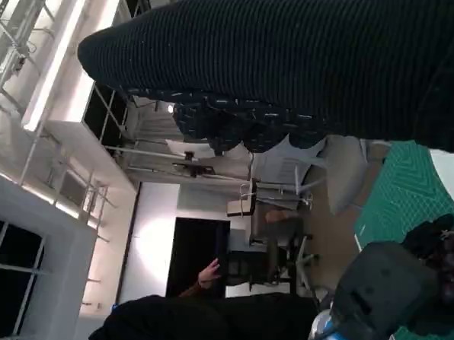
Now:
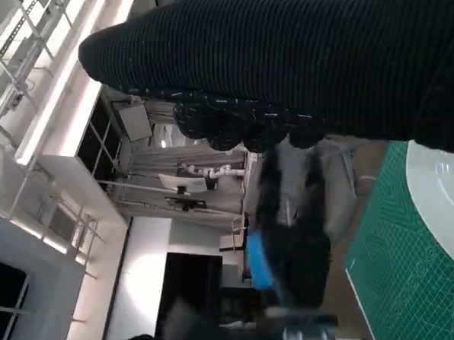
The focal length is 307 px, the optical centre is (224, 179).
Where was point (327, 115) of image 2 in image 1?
on the gripper
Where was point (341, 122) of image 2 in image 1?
on the gripper
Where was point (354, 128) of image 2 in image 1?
on the gripper
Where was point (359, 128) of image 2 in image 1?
on the gripper
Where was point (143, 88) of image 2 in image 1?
on the gripper
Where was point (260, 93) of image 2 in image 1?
on the gripper
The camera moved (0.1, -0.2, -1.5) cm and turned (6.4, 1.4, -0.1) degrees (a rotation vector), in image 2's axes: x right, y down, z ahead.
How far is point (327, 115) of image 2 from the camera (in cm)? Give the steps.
Same point in image 1: it moves with the camera, so can't triangulate
Depth by eye ~ 6.6 cm
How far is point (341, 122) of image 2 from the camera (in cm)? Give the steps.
Same point in image 1: it moves with the camera, so can't triangulate
Depth by eye ~ 6.5 cm
